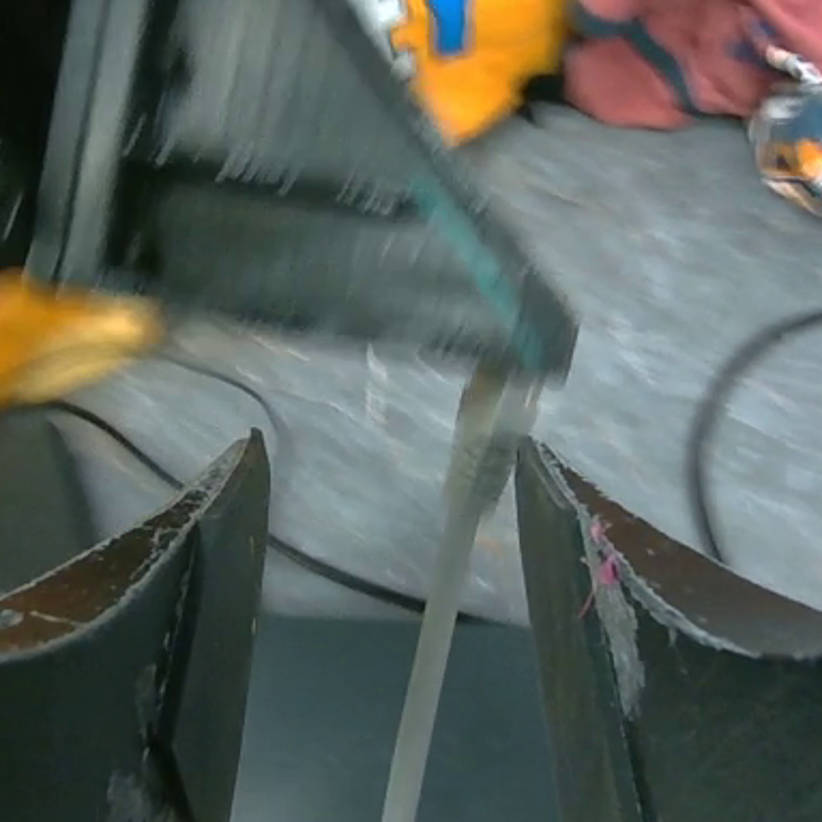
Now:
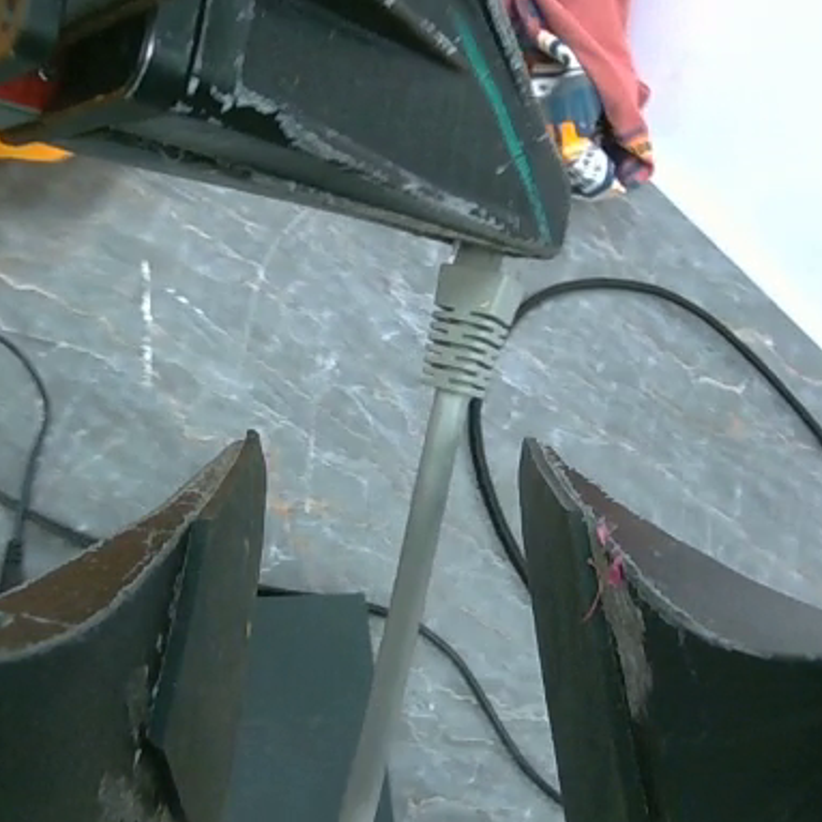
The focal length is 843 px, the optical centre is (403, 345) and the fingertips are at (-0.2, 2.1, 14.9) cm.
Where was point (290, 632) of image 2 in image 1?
[477, 659]
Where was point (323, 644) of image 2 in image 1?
[505, 672]
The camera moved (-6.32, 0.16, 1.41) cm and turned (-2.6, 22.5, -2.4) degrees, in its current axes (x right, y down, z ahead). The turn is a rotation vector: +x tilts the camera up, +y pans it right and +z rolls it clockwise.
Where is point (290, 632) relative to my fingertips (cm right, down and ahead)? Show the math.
In image 1: (477, 659)
Lens distortion: small
Corrected for the turn = (477, 659) rotated by (2.6, -22.5, 2.4) degrees = (126, 625)
Shift in x = 126 − 290 = -164 px
Pixels from centre = 126 − 403 = -277 px
Depth = (focal length × move right − pixels from centre × move ahead) ÷ shift = (843 × (-6.32) − (-277) × 1.41) ÷ (-164) = (-5327.76 − (-390.57)) ÷ (-164) = -4937.19 ÷ (-164) = 30.1 cm
Right of the camera = (x − centre x) × depth ÷ focal length = (290 − 403) × 30.1 ÷ 843 = -4.0 cm
Down from the camera = (y − centre y) × depth ÷ focal length = (632 − 345) × 30.1 ÷ 843 = 10.2 cm
From the fingertips = (right, down, depth) − fingertips = (-4.0, 10.2, 30.1) − (-0.2, 2.1, 14.9) = (-3.8, 8.1, 15.2) cm
Would the fingertips close on that exact spot? no
